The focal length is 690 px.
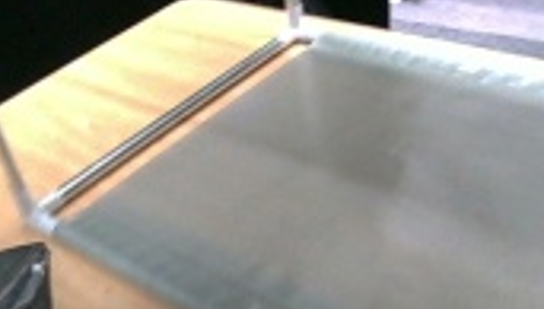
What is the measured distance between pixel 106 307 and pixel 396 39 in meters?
0.302

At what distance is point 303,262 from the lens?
355mm

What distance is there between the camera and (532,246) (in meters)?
0.337

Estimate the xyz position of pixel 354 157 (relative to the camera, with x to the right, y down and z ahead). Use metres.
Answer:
(0.049, 0.003, 0.421)

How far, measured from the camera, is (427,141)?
0.423m

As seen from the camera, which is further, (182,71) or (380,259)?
(182,71)

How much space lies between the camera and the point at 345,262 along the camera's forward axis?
35.0 centimetres

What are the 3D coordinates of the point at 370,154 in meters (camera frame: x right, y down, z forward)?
(0.059, 0.001, 0.421)

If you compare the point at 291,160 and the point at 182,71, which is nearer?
the point at 291,160

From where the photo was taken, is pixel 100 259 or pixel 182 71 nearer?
pixel 100 259

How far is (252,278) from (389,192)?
9.5 centimetres

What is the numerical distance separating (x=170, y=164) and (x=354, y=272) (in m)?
0.158

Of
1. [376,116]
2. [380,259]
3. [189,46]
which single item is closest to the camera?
[380,259]

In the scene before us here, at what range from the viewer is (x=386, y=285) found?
1.089 feet

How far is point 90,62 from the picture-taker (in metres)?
0.596

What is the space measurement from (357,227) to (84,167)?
0.198m

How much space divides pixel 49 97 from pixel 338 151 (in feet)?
0.838

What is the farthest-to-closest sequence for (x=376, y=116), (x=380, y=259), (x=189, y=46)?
(x=189, y=46) > (x=376, y=116) > (x=380, y=259)

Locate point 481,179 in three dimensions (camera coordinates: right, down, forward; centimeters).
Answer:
(11.5, 1.5, 38.5)

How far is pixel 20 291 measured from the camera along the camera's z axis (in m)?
0.080

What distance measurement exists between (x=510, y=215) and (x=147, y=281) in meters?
0.191

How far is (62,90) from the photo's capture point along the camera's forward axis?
562mm

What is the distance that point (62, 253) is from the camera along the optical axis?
39.5cm
